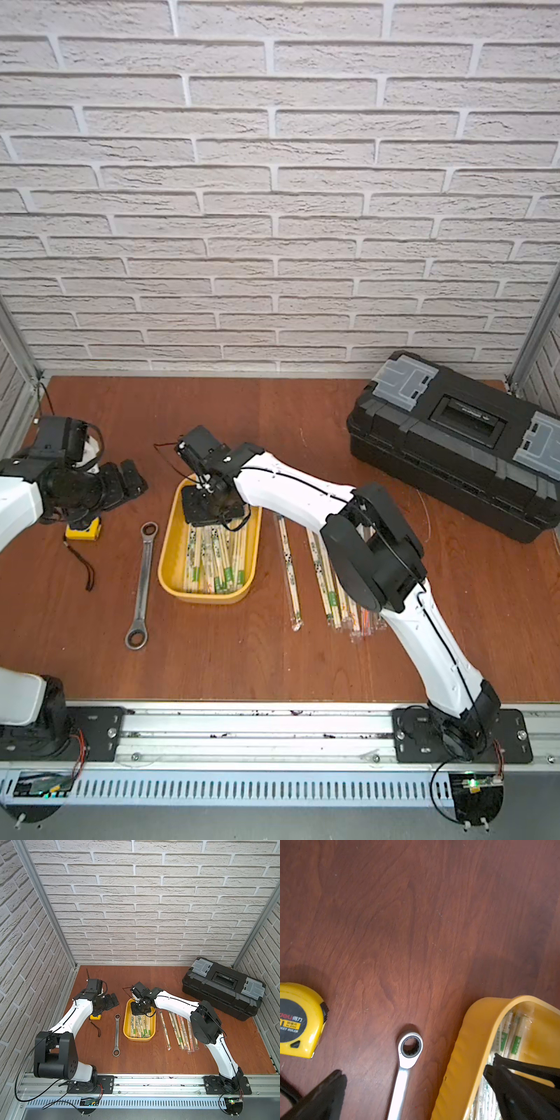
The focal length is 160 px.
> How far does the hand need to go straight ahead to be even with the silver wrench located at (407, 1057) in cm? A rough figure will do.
6 cm.
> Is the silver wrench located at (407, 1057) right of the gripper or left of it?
Left.
